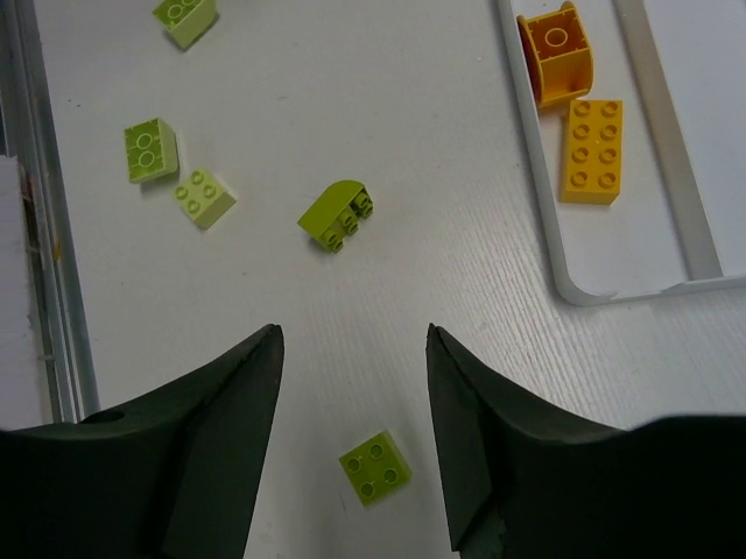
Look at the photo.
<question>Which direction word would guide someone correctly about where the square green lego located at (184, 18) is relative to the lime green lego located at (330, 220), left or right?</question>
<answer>left</answer>
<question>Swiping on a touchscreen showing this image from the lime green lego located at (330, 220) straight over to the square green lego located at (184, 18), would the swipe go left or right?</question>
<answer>left</answer>
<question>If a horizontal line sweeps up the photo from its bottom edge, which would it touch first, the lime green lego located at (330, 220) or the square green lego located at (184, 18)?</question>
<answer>the lime green lego</answer>
